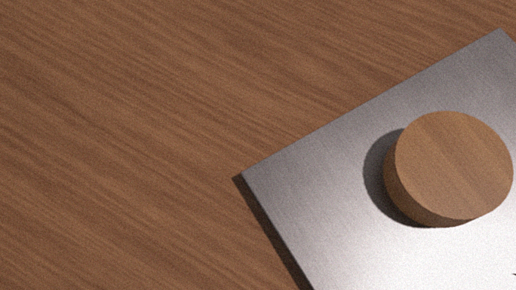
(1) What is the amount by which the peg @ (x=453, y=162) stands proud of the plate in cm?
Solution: 2
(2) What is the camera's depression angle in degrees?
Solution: 67
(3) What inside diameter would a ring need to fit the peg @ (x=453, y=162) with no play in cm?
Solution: 5
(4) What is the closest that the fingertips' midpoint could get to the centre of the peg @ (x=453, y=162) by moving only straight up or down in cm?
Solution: 10
